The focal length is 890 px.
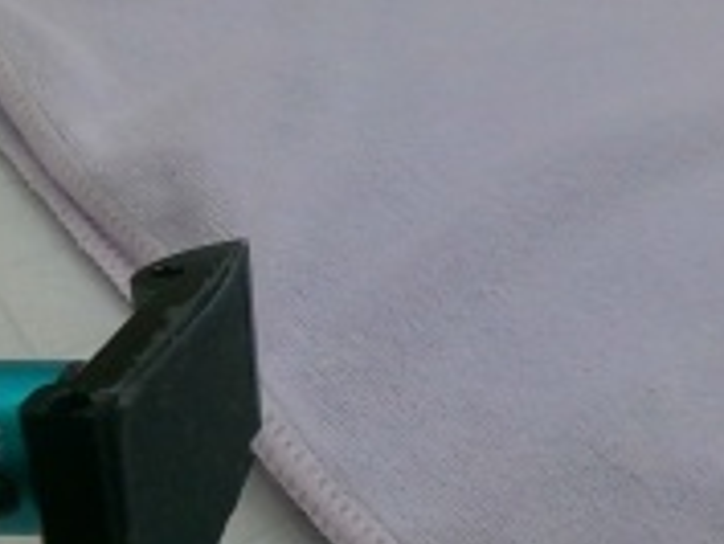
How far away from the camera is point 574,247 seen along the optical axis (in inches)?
8.44

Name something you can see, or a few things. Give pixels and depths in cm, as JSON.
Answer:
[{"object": "towel", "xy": [578, 137], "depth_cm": 25.3}]

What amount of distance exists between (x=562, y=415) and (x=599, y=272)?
4.9cm

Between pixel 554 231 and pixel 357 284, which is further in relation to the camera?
pixel 554 231

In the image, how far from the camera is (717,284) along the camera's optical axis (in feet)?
0.709

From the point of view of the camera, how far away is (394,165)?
0.731 ft

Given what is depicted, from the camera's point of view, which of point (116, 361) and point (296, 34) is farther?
point (296, 34)

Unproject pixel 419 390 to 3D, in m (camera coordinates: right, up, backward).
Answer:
(0.011, -0.023, -0.171)

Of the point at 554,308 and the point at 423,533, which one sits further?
the point at 554,308

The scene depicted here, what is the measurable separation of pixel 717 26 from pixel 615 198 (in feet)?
0.500

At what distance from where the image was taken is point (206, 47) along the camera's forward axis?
243 mm

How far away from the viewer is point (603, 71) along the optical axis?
0.944 ft

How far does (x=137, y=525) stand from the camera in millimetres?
69

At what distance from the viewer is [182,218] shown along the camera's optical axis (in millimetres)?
192

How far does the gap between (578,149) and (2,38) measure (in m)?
0.149

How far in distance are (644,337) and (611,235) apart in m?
0.035

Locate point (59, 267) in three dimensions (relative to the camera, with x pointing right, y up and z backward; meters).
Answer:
(-0.056, 0.001, -0.175)

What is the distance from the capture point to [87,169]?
196 millimetres
